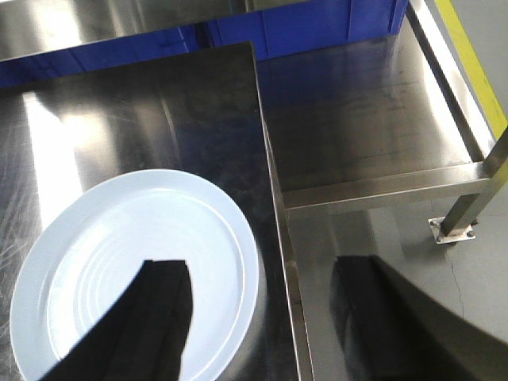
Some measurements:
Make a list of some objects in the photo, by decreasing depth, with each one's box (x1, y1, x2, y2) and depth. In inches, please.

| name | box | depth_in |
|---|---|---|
| blue plastic crate | [206, 0, 408, 60] | 36.3 |
| white plate | [10, 170, 259, 381] | 12.4 |

